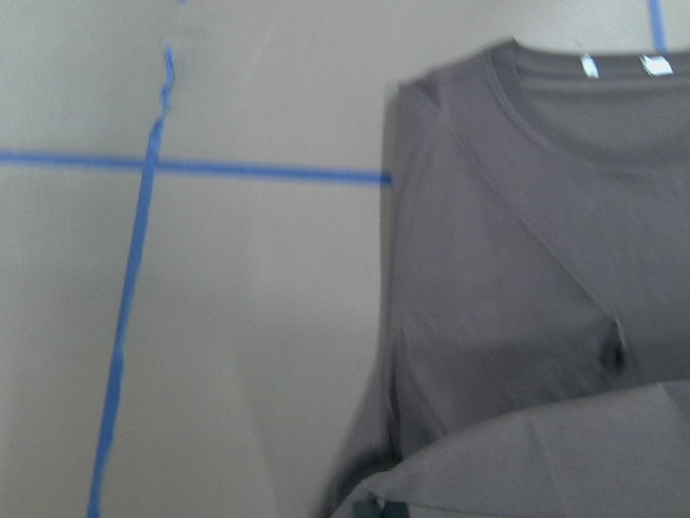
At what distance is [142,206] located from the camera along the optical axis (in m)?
0.37

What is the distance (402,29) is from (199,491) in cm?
37.7

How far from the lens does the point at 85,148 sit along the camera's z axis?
384 mm

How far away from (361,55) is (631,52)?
22.0 centimetres

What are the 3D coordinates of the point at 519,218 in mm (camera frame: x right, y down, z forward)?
(128, -32, 369)

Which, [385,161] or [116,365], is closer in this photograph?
[116,365]

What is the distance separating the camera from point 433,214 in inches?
14.54

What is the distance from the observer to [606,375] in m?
0.34

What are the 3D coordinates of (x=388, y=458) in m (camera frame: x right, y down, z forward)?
(0.028, 0.129, 0.330)

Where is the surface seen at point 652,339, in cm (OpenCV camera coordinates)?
(21.3, 5.4, 34.8)

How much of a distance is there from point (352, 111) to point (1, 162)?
0.27 m

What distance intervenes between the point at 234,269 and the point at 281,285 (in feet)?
0.12

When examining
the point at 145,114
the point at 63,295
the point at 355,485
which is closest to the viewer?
the point at 355,485

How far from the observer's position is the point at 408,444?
0.33m

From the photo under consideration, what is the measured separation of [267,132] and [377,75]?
99mm

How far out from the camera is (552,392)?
0.34 m

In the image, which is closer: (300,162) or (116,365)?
(116,365)

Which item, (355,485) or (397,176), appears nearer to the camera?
(355,485)

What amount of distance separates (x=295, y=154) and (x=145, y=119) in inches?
4.80

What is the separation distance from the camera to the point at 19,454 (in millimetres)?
331

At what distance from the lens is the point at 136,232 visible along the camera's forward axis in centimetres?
36.8

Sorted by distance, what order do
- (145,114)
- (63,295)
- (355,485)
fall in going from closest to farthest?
(355,485) → (63,295) → (145,114)

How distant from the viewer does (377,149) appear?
0.38 metres
